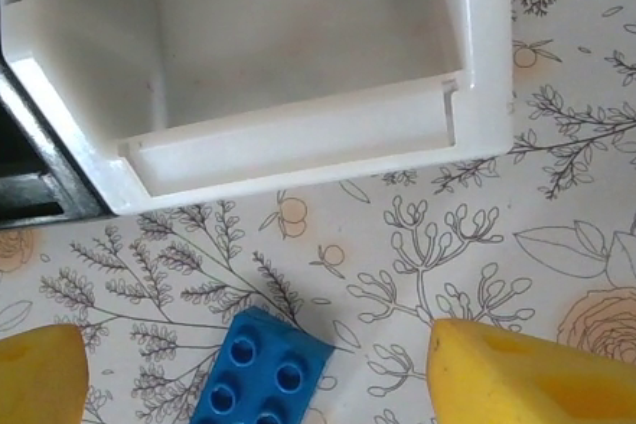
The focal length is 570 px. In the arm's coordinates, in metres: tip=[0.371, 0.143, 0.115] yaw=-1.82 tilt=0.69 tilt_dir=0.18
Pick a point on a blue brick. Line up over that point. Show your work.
Blue brick: pixel (261, 385)
Spot straight below the gripper: (352, 295)
Gap right in the picture ≈ -0.026 m
Gap up in the picture ≈ -0.025 m
Picture right, in the arm's axes = (cos(yaw), sin(yaw)) = (cos(-1.82), sin(-1.82)) = (-0.247, -0.969)
Picture up, in the arm's axes = (-sin(yaw), cos(yaw)) = (0.969, -0.247)
Move = gap right * picture right + gap up * picture up = -0.026 * (-0.247, -0.969) + (-0.025) * (0.969, -0.247) = (-0.018, 0.031) m
New position = tip + move = (0.371, 0.143) + (-0.018, 0.031) = (0.353, 0.174) m
Length of the move = sqrt((-0.018)^2 + 0.031^2) = 0.036 m
Lined up already (within 0.02 m)? 0.036 >= 0.02, so no
